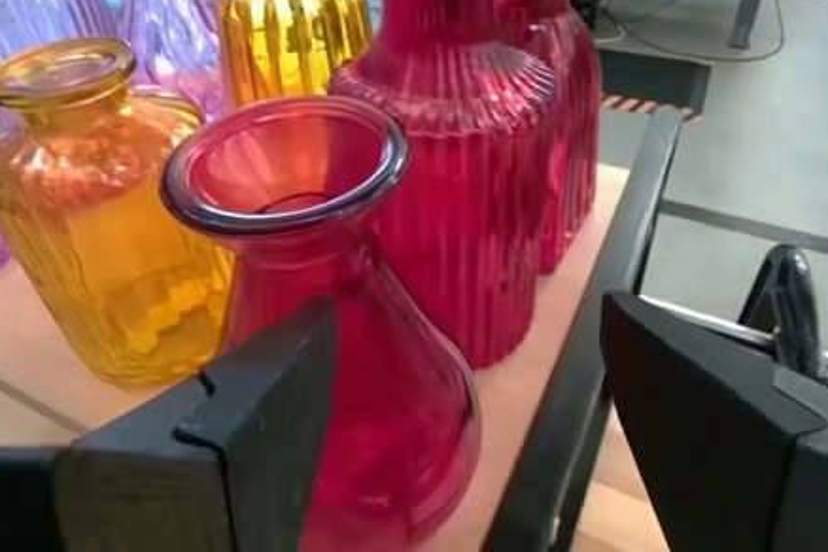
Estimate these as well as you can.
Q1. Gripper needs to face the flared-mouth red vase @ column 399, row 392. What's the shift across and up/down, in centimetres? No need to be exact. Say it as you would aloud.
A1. Left: one centimetre, down: two centimetres

